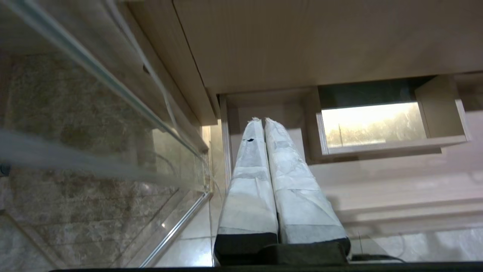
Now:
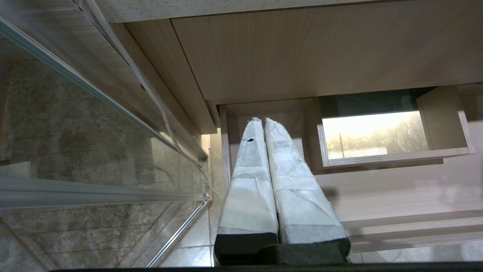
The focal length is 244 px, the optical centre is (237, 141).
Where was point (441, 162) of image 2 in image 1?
[439, 152]
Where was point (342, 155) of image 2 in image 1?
[341, 146]
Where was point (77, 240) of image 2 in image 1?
[79, 232]
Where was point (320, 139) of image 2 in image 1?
[319, 127]
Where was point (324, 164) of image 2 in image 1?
[323, 152]
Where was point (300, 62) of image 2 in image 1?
[298, 47]
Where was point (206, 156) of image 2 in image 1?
[207, 149]
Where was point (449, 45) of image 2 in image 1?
[444, 29]
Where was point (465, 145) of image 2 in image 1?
[462, 133]
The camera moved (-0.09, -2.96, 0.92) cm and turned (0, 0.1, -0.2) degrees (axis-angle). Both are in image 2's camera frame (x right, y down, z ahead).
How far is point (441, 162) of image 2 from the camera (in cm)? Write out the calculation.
Match in image 1: (439, 152)
Lens distortion: small
With the camera's turn undone = (439, 152) rotated by (0, -0.1, 0.2) degrees = (438, 153)
Parallax in y = 153 - 162 = -9 px, too small to triangulate
Depth ≈ 74.9 cm
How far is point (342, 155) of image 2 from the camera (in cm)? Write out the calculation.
Match in image 1: (341, 146)
Lens distortion: small
With the camera's turn undone = (341, 146) rotated by (0, -0.1, 0.2) degrees = (340, 146)
Parallax in y = 146 - 155 = -9 px, too small to triangulate
Depth ≈ 79.8 cm
